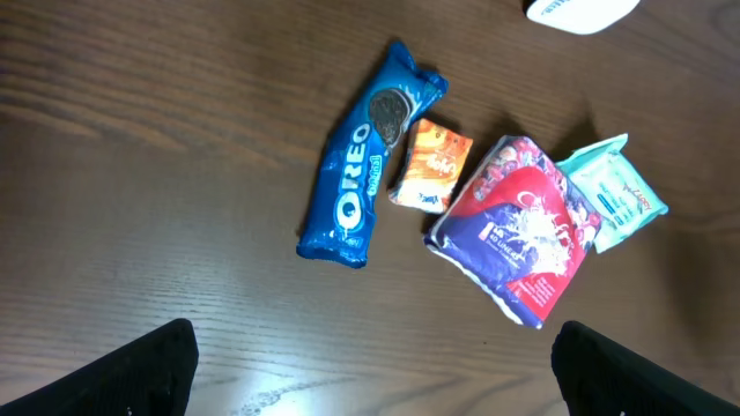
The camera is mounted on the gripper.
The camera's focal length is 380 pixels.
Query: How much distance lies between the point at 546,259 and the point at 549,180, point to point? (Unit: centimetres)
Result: 7 cm
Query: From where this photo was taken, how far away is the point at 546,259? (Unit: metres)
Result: 0.32 m
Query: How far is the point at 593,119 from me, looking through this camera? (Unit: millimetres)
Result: 399 mm
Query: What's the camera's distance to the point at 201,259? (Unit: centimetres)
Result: 30 cm
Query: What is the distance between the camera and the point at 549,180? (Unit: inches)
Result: 13 in
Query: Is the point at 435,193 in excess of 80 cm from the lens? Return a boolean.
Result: False
